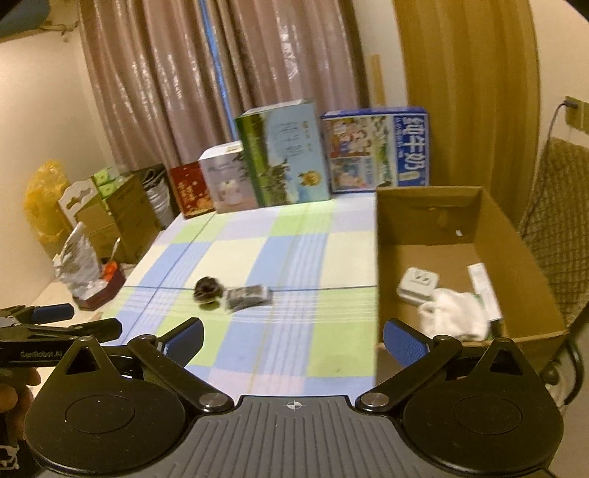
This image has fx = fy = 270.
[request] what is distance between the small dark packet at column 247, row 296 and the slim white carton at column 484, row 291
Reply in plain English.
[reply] About 0.388 metres apart.
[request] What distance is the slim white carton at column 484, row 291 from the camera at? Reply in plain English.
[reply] I'd say 0.332 metres.
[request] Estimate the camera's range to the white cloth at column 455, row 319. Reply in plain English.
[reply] Its depth is about 0.254 metres.
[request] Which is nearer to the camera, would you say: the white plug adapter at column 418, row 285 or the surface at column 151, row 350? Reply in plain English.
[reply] The surface at column 151, row 350 is closest.
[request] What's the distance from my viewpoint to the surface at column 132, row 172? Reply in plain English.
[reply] About 1.485 metres.
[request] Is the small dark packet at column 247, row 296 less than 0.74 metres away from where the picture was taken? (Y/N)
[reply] Y.
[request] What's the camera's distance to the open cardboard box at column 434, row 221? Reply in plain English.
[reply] Maybe 0.473 metres.
